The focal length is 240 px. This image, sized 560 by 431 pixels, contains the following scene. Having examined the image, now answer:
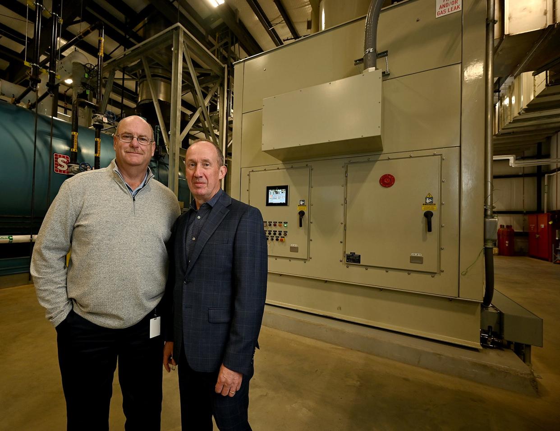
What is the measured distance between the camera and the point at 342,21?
2.59 m

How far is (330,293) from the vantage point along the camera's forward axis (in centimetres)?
235

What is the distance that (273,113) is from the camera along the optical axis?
224 cm

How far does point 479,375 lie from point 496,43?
280 cm

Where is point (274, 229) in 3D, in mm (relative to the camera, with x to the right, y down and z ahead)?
(-62, 148, 2598)

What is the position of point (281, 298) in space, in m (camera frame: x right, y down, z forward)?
(0.02, 0.91, 2.61)

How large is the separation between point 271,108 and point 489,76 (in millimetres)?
1728

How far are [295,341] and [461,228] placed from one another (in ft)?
5.65

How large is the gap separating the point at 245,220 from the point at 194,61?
5.46 m

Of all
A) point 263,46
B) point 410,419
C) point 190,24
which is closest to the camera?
point 410,419

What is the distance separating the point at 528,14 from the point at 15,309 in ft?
19.4

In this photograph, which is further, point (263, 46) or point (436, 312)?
point (263, 46)

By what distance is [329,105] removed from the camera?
1.98m

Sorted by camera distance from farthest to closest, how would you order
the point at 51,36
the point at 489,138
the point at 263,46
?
the point at 263,46 > the point at 51,36 > the point at 489,138

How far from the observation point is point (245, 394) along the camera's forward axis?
94cm

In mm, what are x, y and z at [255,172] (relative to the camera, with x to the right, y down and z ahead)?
(-279, -500, 2736)

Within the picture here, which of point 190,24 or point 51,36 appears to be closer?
point 51,36

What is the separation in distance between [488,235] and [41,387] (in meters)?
3.30

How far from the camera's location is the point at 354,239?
2.20 meters

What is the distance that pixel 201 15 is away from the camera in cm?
395

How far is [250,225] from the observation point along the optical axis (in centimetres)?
93

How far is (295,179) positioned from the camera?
2496mm

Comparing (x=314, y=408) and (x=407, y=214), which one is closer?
(x=314, y=408)
